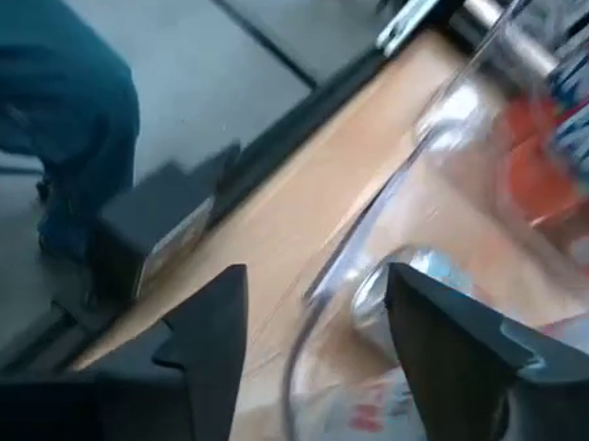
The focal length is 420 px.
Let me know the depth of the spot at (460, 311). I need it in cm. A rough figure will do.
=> 8 centimetres
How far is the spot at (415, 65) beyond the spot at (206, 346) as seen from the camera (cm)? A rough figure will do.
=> 33 centimetres
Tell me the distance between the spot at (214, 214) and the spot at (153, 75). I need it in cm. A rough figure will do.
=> 103 centimetres
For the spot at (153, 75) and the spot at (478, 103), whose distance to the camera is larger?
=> The spot at (153, 75)
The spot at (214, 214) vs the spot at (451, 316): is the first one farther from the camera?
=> Yep
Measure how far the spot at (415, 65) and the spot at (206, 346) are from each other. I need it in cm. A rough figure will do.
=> 39 centimetres
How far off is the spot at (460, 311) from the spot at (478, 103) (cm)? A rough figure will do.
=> 39 centimetres
